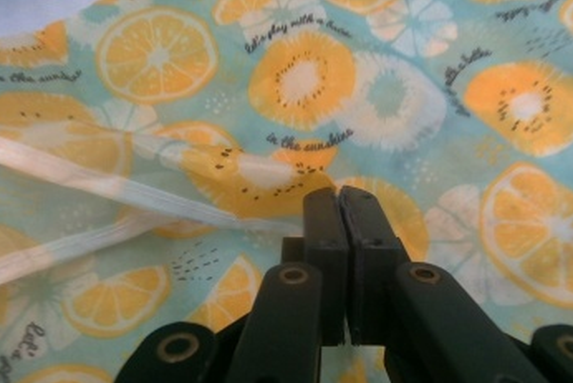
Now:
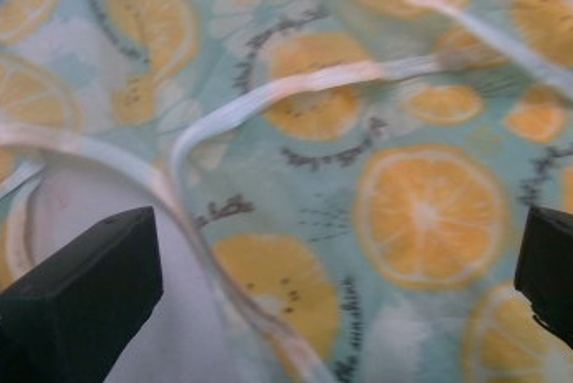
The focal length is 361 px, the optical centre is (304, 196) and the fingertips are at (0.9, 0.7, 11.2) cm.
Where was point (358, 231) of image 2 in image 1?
out of view
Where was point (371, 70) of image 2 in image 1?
[16, 266]
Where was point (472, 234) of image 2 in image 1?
out of view
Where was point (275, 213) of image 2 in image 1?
out of view
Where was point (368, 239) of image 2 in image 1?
out of view
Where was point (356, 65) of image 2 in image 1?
out of view
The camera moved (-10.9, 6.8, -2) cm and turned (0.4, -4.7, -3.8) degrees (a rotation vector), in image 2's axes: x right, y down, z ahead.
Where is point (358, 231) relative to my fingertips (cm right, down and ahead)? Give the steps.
Match in image 1: out of view, so can't triangulate
Estimated depth ~ 11.9 cm
Right of the camera = (x - centre x) * depth / focal length = (358 - 304) * 11.9 / 361 = 1.8 cm
Down from the camera = (y - centre y) * depth / focal length = (231 - 196) * 11.9 / 361 = 1.2 cm
Offset = (right, down, depth) - fingertips = (1.8, 1.2, 11.9) - (0.9, 0.7, 11.2) = (0.9, 0.5, 0.7) cm
Between the fingers? yes
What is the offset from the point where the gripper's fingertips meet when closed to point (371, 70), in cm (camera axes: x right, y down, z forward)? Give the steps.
Match in image 1: (16, 266)
Lens distortion: small
With the camera's turn undone = (16, 266) rotated by (-0.4, 4.7, 3.8) degrees = (58, 247)
Shift in x = 58 - 371 = -313 px
Pixels from centre = 58 - 304 = -246 px
Depth = (focal length * move right - pixels from centre * move ahead) / shift = (361 * (-10.9) - (-246) * (-2)) / (-313) = (-3934.9 - 492) / (-313) = -4426.9 / (-313) = 14.1 cm
Right of the camera = (x - centre x) * depth / focal length = (371 - 304) * 14.1 / 361 = 2.6 cm
Down from the camera = (y - centre y) * depth / focal length = (70 - 196) * 14.1 / 361 = -4.9 cm
Offset = (right, down, depth) - fingertips = (2.6, -4.9, 14.1) - (0.9, 0.7, 11.2) = (1.7, -5.6, 2.9) cm
Between the fingers? no
